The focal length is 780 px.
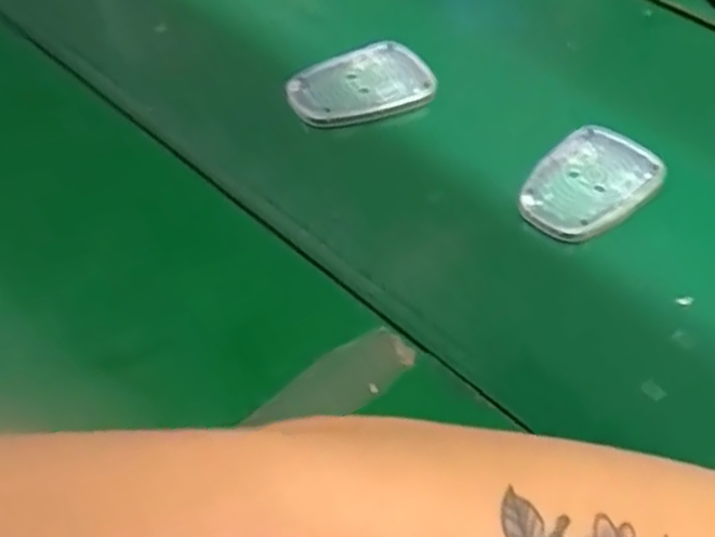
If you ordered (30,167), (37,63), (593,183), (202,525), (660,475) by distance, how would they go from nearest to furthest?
(202,525) < (660,475) < (593,183) < (37,63) < (30,167)

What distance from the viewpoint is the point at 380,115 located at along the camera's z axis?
55.3 centimetres

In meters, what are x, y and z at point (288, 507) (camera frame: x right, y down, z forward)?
(-0.016, 0.060, 0.200)

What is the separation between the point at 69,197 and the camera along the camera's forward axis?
2.538 feet

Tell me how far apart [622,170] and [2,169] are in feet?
1.785

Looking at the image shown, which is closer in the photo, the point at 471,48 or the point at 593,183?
the point at 593,183

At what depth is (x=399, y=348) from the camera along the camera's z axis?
1.369ft

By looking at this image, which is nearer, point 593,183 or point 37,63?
point 593,183

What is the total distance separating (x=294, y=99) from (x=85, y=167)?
0.258 metres

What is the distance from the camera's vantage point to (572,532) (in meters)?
0.204

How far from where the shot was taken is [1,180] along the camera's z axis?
755mm

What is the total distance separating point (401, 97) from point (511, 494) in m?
0.402

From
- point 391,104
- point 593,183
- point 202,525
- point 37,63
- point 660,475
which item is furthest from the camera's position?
point 37,63

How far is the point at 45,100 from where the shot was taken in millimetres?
655

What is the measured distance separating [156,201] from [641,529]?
62.8 centimetres

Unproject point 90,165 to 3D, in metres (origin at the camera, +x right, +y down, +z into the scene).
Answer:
(-0.229, -0.090, 0.724)

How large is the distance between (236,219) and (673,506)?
0.610 metres

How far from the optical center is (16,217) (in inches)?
31.28

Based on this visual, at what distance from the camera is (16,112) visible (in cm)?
67.7

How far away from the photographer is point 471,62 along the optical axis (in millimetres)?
776

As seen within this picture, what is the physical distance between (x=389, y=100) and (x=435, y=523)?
406mm

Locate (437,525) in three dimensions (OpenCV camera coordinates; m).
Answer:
(0.021, 0.067, 0.200)
